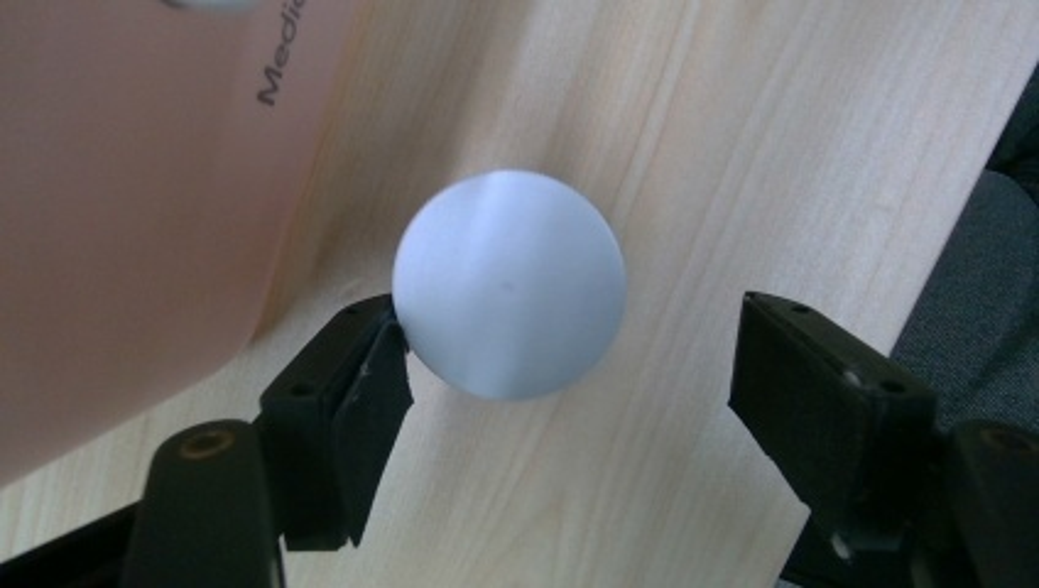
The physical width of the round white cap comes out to 40 millimetres.
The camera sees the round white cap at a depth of 92 millimetres.
